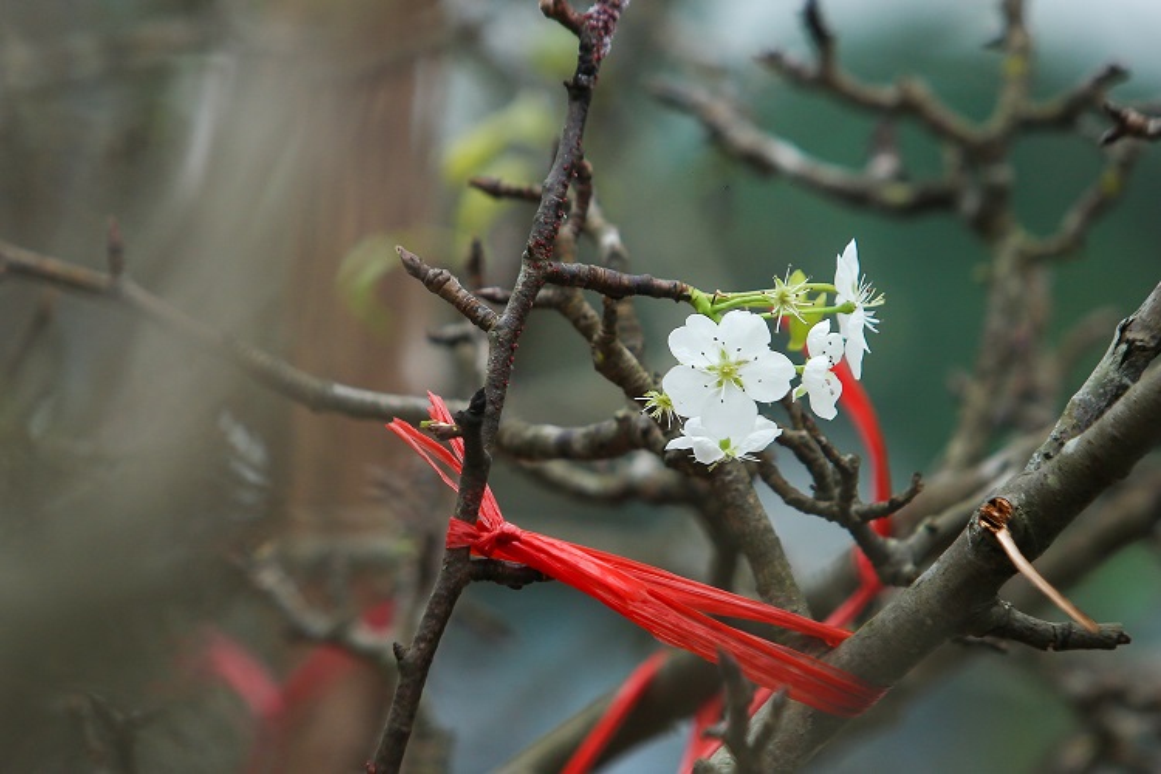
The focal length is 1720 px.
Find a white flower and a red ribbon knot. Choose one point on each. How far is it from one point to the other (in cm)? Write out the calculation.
White flower: at (861, 302), depth: about 44.7 cm
Red ribbon knot: at (482, 536), depth: about 42.5 cm
Difference in the image plane: about 11.4 cm
Depth difference = 44.7 - 42.5 = 2.2 cm
Straight-line distance = sqrt(difference in the image plane^2 + depth difference^2) = sqrt(11.4^2 + 2.2^2) = 11.6 cm
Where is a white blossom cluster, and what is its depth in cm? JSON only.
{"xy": [759, 370], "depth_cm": 42.7}
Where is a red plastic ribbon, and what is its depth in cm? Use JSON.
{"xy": [652, 593], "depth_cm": 44.4}
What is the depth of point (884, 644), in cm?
43.8
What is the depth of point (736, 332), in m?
0.424
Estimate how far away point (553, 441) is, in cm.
54.7
